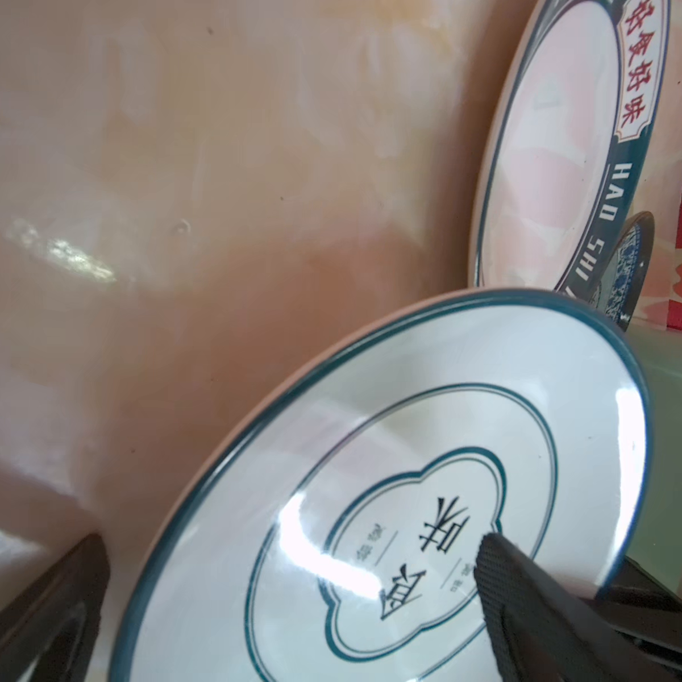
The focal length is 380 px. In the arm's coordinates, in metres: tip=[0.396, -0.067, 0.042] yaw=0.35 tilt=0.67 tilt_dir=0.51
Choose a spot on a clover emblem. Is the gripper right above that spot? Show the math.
Clover emblem: at (406, 480)
Where the gripper would land: (289, 553)
Offset right in the image ≈ 0.035 m
Offset up in the image ≈ 0.008 m
Image right, in the arm's axes = (cos(yaw), sin(yaw)) = (cos(0.35), sin(0.35)) = (0.939, 0.343)
Image up, in the arm's axes = (-sin(yaw), cos(yaw)) = (-0.343, 0.939)
Move = offset right × image right + offset up × image up = 0.035 × (0.939, 0.343) + 0.008 × (-0.343, 0.939) = (0.030, 0.020) m
New position = tip + move = (0.396, -0.067) + (0.030, 0.020) = (0.426, -0.047) m
Distance to move = √(0.030² + 0.020²) = 0.036 m
Lined up (within 0.02 m)? 0.036 ≥ 0.02, so no
